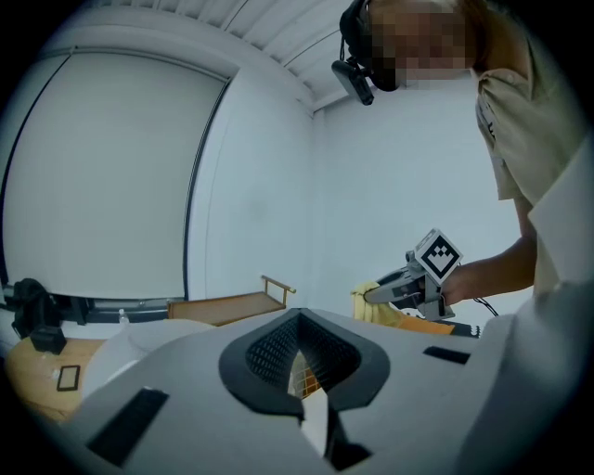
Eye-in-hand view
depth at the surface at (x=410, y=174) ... 33.0 inches.
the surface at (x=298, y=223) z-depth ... 51.4 inches.
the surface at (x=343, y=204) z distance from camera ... 47.7 inches.
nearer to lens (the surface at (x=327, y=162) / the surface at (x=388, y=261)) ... The surface at (x=388, y=261).
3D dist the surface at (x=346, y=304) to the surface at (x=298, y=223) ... 35.1 inches.
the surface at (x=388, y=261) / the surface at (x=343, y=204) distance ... 24.1 inches.
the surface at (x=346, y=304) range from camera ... 46.8 inches.
